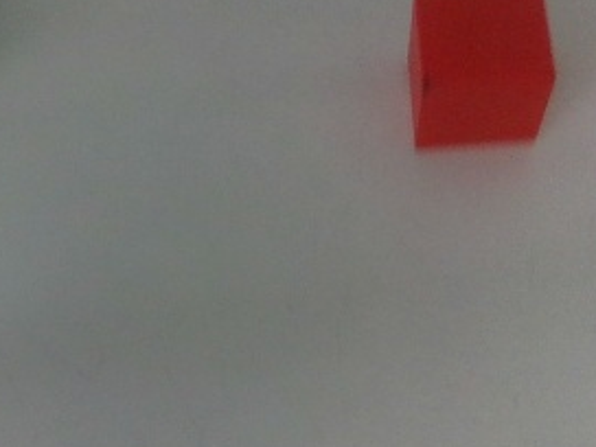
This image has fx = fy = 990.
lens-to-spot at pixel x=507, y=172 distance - 43.6 centimeters
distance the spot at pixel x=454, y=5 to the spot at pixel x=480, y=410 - 16.0 centimeters
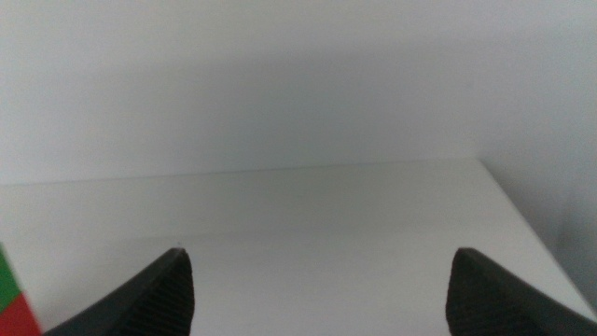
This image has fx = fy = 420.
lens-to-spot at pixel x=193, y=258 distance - 46.0 centimeters
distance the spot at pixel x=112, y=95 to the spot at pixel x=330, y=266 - 40.7 centimeters
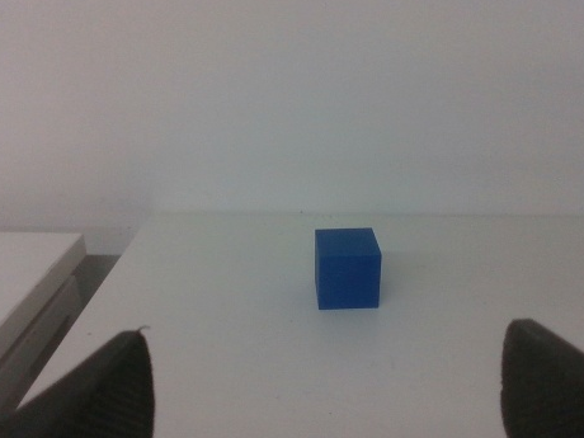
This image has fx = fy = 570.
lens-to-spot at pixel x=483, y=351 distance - 41.8 centimeters
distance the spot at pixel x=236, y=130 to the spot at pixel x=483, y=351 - 32.9 centimeters
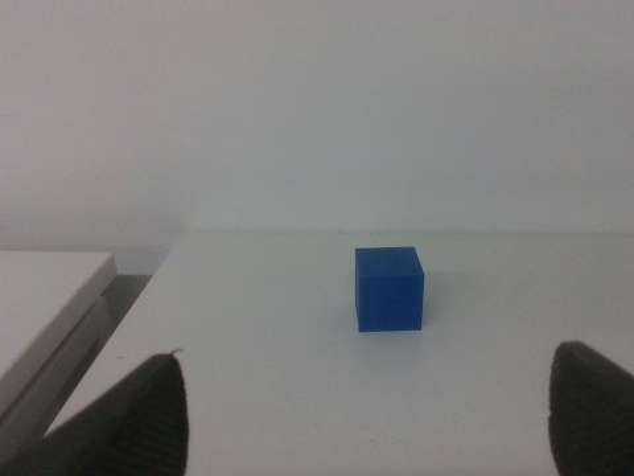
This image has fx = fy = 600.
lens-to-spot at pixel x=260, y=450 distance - 36.1 centimeters
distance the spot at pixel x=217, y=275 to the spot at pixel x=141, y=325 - 9.4 centimeters
